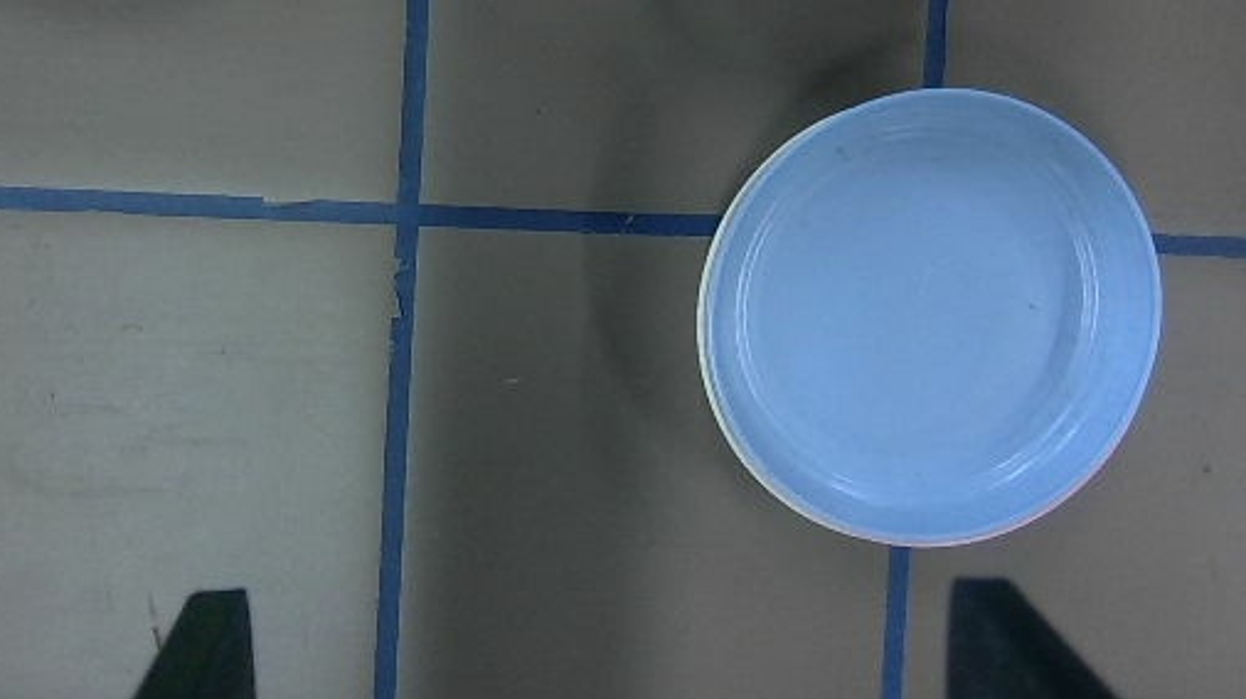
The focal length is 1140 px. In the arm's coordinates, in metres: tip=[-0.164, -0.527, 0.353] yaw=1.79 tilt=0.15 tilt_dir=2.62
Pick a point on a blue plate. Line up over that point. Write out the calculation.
Blue plate: at (932, 281)
Where the gripper would land: (457, 326)
Gap right in the image ≈ 0.221 m
Gap up in the image ≈ 0.016 m
Image right, in the arm's axes = (cos(yaw), sin(yaw)) = (cos(1.79), sin(1.79)) = (-0.217, 0.976)
Image up, in the arm's axes = (-sin(yaw), cos(yaw)) = (-0.976, -0.217)
Move = gap right × image right + gap up × image up = 0.221 × (-0.217, 0.976) + 0.016 × (-0.976, -0.217) = (-0.064, 0.212) m
Target = tip + move = (-0.164, -0.527) + (-0.064, 0.212) = (-0.228, -0.315) m
Distance to move = √((-0.064)² + 0.212²) = 0.221 m
Lined up before the move (within 0.02 m)? 0.221 ≥ 0.02, so no
